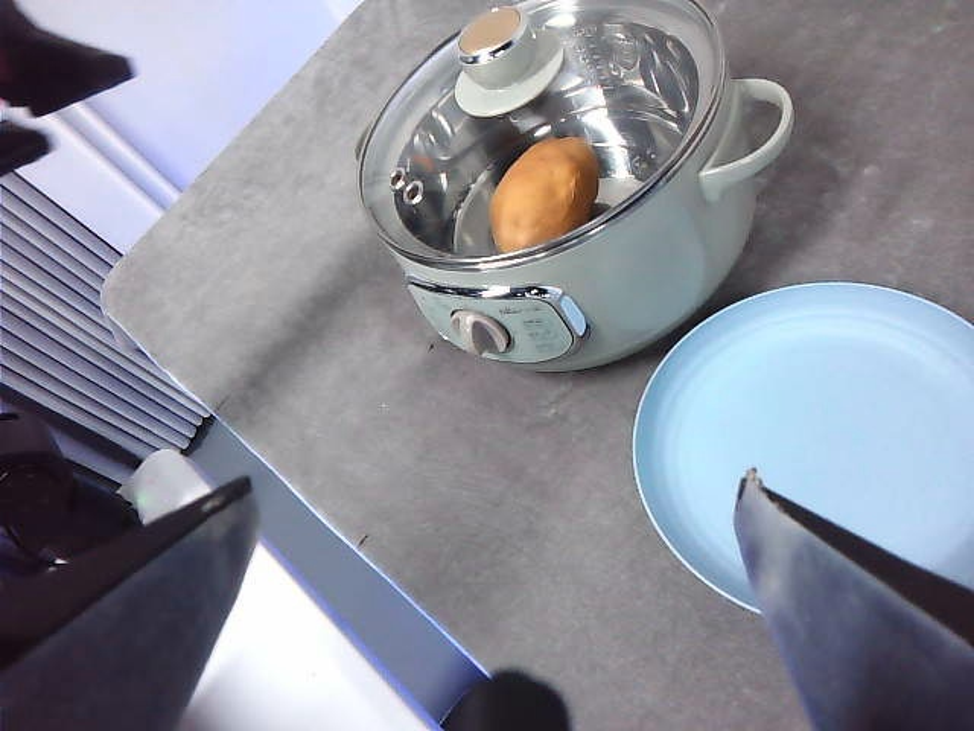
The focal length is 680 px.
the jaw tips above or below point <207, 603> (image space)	above
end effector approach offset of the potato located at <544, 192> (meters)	0.336
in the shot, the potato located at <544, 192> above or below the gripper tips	above
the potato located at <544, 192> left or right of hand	right
